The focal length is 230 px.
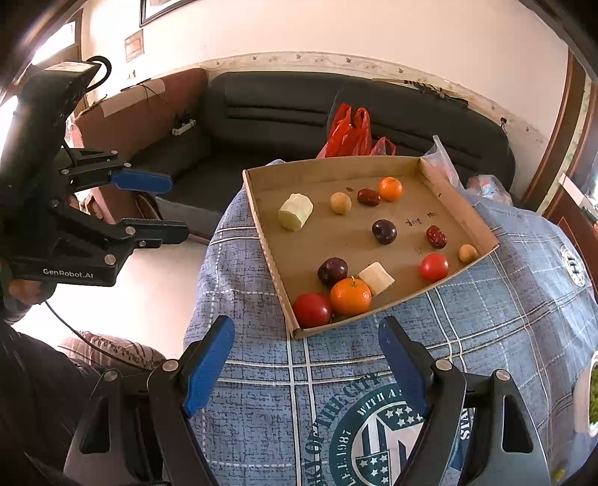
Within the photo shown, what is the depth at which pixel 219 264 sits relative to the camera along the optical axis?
228mm

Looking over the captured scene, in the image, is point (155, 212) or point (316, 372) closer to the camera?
point (316, 372)

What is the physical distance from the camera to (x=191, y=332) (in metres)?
0.185

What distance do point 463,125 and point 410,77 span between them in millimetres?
402

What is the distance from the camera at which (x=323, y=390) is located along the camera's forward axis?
0.532 ft

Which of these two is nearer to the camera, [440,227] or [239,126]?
[440,227]

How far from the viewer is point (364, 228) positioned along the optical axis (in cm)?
26.7

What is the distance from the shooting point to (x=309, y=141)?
1.061 meters

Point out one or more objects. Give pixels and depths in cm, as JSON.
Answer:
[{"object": "shallow cardboard tray", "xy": [482, 228], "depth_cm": 25.8}]

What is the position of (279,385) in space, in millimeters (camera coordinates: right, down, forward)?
(-20, 101, 161)

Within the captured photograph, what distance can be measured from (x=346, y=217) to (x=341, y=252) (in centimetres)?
5.4

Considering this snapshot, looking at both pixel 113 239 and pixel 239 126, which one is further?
pixel 239 126

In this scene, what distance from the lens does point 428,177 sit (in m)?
0.333

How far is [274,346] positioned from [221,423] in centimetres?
8.1

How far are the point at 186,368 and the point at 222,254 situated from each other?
7.21 inches

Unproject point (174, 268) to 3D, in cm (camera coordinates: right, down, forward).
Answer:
(-70.6, 6.4, 110.5)

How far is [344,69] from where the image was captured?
959 mm

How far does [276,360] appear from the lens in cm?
17.5
